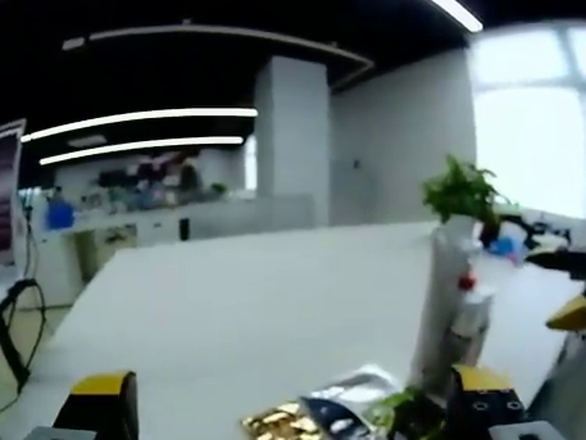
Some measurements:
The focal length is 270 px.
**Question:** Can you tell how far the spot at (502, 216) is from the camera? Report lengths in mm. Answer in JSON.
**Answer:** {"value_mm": 891}

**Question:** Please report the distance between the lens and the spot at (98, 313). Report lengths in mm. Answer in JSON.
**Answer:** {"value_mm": 416}

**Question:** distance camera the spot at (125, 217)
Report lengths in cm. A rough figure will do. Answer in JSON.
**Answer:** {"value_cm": 213}

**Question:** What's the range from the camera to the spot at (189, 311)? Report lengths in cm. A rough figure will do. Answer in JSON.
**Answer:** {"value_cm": 46}

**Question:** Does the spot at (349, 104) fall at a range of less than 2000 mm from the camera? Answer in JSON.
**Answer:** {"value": false}

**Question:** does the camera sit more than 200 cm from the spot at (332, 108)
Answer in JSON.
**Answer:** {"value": true}

